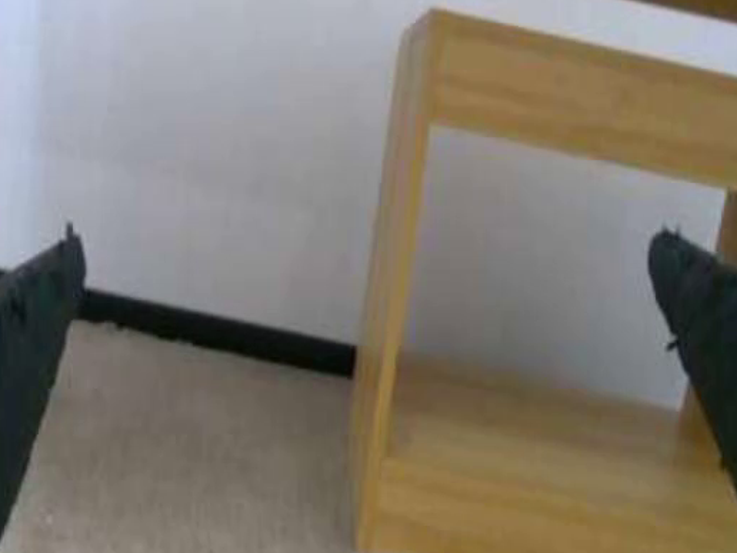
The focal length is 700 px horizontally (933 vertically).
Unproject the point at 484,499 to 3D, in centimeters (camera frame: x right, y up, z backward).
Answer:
(13.6, -20.0, -84.3)

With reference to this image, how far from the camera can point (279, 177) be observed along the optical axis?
4.205ft

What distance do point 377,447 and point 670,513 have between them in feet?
1.22

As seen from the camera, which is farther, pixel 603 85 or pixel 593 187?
pixel 593 187

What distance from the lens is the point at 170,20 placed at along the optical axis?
1235 millimetres

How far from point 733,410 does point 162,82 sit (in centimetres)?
125.0

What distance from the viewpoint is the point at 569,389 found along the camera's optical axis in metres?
1.21

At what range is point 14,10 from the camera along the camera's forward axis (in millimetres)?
1211

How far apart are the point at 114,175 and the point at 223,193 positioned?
205 millimetres

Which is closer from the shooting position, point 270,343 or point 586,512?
point 586,512

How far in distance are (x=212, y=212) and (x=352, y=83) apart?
1.036 feet

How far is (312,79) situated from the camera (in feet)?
4.16

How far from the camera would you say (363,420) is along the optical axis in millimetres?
939

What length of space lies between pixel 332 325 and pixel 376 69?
14.43 inches

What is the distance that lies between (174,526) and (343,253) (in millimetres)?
593

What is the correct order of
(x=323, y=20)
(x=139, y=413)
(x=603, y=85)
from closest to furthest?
(x=603, y=85) < (x=139, y=413) < (x=323, y=20)

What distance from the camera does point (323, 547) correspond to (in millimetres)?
830

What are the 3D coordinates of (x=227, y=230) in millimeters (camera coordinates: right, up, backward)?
(-268, 64, -1283)

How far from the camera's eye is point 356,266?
130.8cm

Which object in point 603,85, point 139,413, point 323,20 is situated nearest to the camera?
point 603,85

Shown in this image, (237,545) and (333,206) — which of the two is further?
(333,206)

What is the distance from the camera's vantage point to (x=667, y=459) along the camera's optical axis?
103.6 centimetres

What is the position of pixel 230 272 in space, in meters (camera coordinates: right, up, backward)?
(-0.264, 0.006, -1.291)
